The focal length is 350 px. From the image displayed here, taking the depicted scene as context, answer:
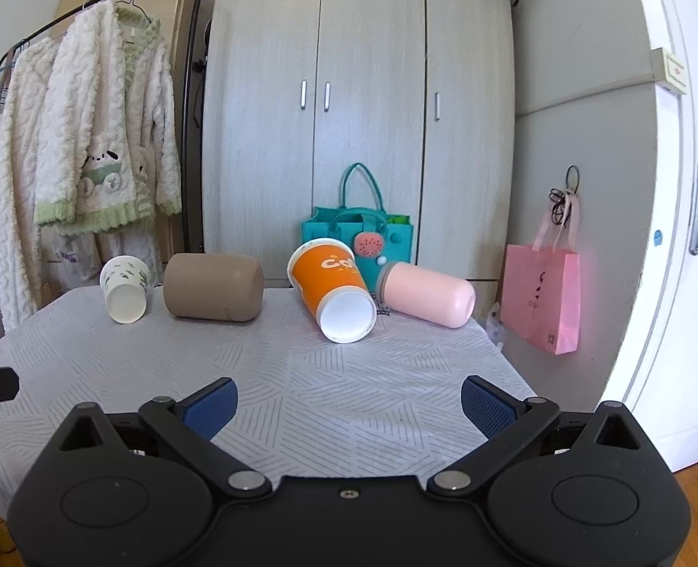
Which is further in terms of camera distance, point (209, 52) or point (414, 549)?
point (209, 52)

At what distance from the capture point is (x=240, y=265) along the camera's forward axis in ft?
1.207

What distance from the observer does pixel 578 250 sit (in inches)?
30.86

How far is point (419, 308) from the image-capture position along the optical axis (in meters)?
0.405

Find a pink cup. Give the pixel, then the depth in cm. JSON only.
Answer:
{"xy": [426, 294], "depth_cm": 39.9}

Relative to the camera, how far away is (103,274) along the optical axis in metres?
0.376

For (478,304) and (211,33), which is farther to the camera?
(478,304)

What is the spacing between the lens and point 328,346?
34.4 cm

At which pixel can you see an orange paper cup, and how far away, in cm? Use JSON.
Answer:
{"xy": [331, 288], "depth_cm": 34.6}

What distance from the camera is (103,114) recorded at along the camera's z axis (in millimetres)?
616

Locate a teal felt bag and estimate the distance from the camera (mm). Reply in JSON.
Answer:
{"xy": [360, 239], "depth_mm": 897}

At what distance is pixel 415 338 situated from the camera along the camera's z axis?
0.372 metres

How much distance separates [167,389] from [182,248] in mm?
1118

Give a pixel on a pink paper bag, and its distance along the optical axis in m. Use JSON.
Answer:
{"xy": [542, 295], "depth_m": 0.851}

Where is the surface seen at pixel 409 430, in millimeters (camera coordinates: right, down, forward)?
(44, 104, 230)

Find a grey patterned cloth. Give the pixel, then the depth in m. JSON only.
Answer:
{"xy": [297, 377], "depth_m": 0.287}

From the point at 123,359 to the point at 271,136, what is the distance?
885 mm

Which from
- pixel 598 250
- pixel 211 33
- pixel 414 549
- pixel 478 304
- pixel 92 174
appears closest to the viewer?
pixel 414 549

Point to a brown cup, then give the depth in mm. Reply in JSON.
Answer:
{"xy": [213, 287], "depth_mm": 356}

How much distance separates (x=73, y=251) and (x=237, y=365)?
122.8cm

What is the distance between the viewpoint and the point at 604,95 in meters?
0.613

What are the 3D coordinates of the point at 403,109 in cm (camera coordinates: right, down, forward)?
(17.4, -56.2, 101.5)

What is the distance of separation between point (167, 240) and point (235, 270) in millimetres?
959
